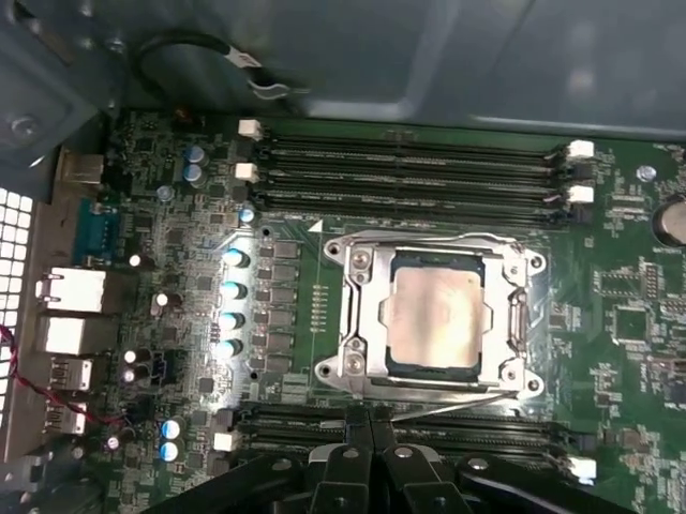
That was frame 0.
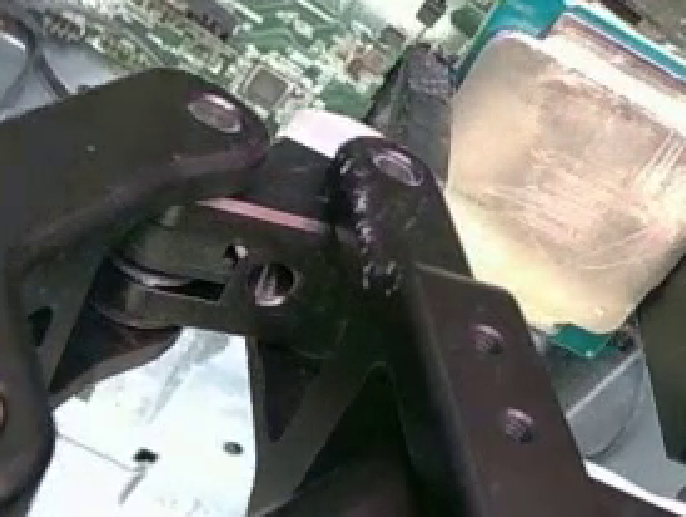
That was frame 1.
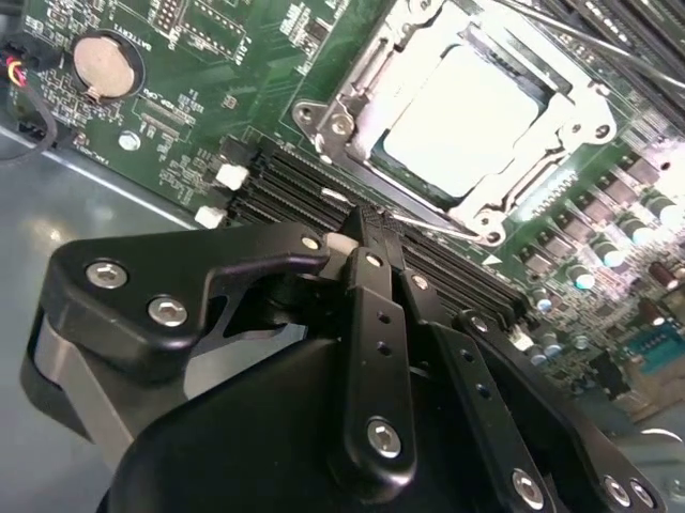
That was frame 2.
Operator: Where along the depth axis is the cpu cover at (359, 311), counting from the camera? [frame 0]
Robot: Estimated at 19.0 centimetres.
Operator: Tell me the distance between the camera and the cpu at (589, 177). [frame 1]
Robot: Its depth is about 13.8 centimetres.
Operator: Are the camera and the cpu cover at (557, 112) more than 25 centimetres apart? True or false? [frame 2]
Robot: false
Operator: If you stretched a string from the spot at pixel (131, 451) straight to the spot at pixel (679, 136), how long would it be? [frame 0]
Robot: 29.2 centimetres or so.
